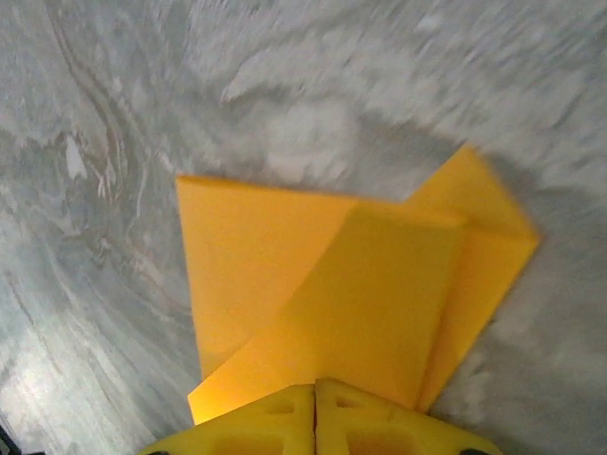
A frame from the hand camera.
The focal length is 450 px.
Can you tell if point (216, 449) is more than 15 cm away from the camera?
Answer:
No.
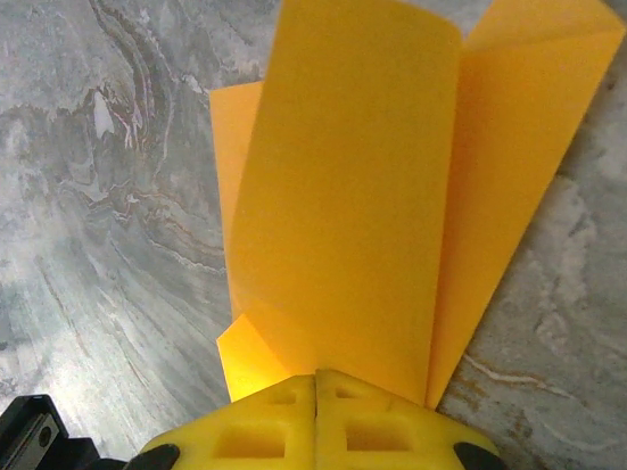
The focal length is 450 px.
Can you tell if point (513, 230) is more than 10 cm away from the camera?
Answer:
No.
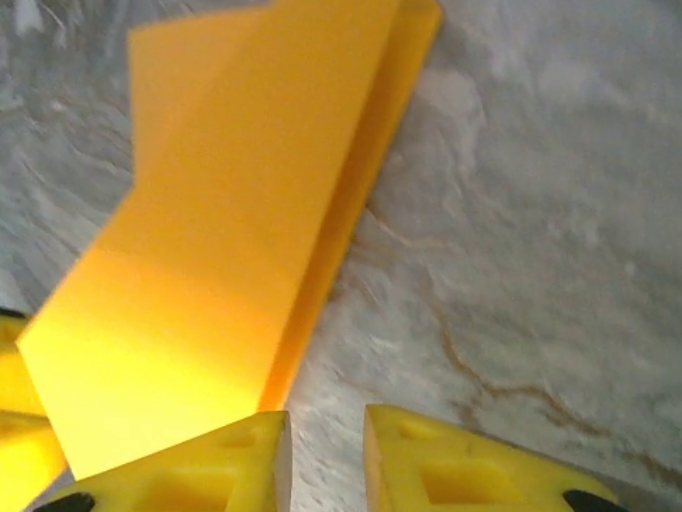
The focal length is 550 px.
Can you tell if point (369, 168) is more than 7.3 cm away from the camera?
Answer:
Yes.
